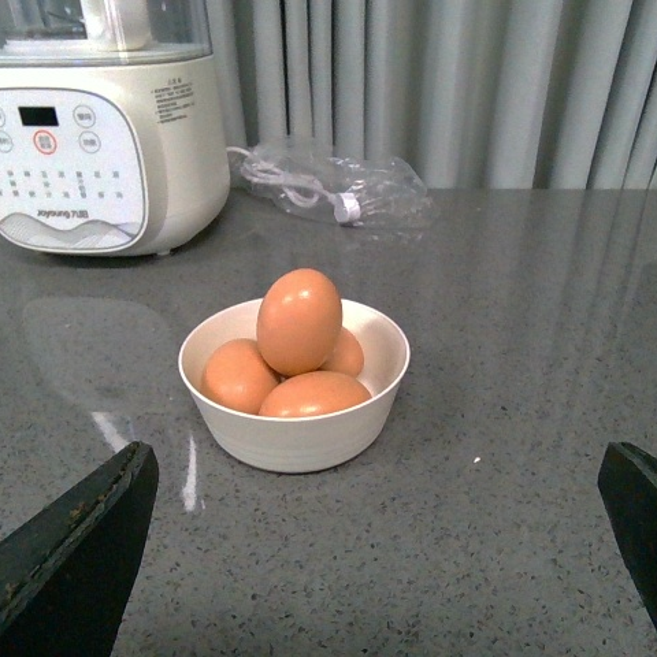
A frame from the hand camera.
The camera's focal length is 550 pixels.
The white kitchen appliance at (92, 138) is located 40 cm from the end effector's fingertips.
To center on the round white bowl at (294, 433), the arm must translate left.
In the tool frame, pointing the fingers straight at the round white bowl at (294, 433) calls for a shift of 2 cm left and 8 cm down.
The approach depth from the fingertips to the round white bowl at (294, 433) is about 11 cm.
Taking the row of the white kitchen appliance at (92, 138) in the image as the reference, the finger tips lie below it.
